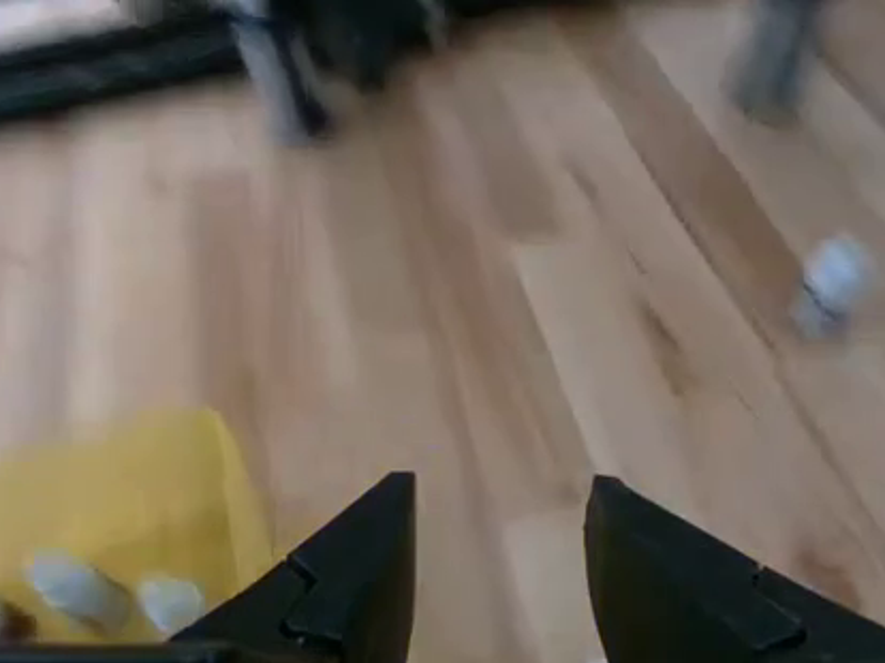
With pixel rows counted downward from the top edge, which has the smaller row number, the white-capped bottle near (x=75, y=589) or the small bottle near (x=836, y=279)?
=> the small bottle
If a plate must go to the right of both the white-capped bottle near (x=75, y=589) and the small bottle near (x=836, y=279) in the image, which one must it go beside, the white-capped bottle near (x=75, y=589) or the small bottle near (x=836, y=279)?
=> the small bottle
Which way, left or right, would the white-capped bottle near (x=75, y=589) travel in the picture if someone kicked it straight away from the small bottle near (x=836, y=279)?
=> left
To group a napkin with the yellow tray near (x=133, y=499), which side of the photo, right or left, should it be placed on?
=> left
